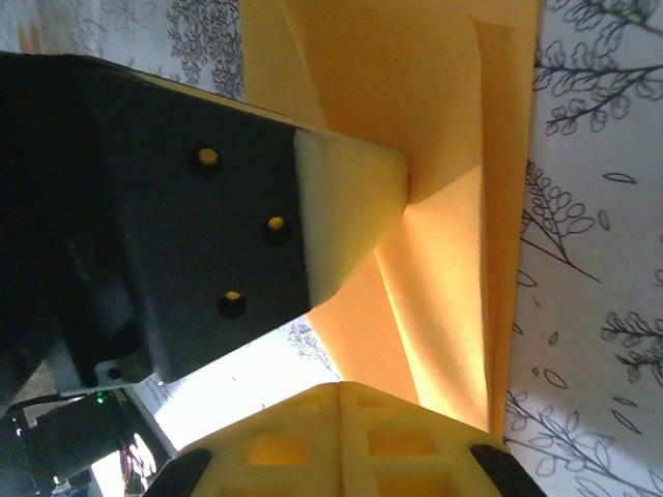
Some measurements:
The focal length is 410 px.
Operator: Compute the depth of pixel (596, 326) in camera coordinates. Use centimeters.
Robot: 8.0 cm
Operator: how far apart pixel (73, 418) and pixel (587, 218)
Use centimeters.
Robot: 43.5 cm
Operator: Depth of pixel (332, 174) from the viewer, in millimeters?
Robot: 74 mm
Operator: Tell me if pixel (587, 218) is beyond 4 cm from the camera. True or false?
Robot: true
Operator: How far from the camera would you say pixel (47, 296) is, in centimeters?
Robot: 7.3 cm
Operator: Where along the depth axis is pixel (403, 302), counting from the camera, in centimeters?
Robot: 11.2 cm
